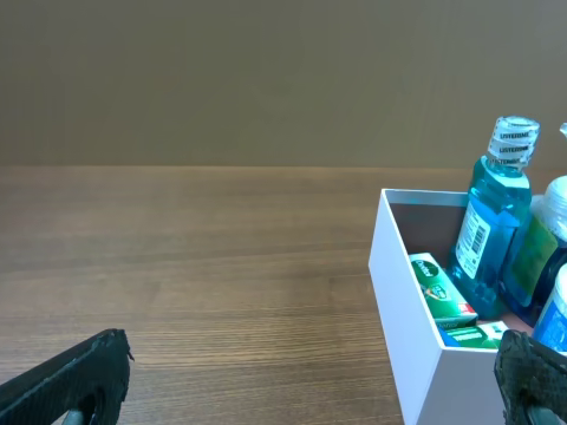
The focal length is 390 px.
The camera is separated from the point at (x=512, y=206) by 28.0 centimeters.
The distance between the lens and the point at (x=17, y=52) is 52.9 centimeters.
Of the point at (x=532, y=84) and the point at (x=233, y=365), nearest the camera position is the point at (x=233, y=365).
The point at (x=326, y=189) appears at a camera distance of 56.1 centimeters.
